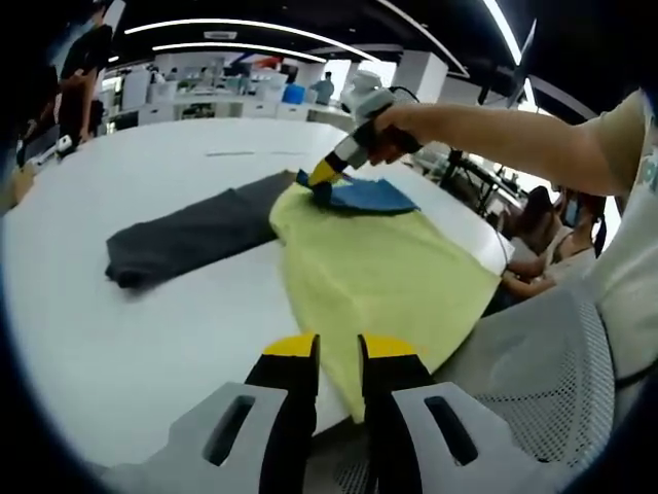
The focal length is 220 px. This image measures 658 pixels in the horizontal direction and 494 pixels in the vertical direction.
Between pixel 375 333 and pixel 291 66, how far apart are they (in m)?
5.915

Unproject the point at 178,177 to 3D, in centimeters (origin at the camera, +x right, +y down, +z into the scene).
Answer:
(-31.5, -12.9, 33.1)

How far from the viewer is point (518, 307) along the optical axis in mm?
184

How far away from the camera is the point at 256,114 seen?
196.4 centimetres

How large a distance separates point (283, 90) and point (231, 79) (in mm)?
3822

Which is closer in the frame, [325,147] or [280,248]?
[280,248]

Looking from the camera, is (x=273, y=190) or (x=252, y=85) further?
(x=252, y=85)

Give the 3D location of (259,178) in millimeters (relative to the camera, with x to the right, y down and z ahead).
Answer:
(-155, -127, 398)

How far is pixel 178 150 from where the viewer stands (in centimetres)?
43.2

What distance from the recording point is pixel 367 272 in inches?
10.63

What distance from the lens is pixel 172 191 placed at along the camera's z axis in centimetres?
29.1

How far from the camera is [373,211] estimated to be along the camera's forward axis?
401mm

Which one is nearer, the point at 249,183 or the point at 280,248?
the point at 280,248

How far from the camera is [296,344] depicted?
9.1cm

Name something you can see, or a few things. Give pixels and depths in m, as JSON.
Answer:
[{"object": "yellow garment", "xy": [379, 273], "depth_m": 0.274}]

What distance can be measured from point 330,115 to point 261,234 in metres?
3.444

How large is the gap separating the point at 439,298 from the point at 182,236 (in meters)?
0.343

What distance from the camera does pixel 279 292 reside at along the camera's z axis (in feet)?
0.696
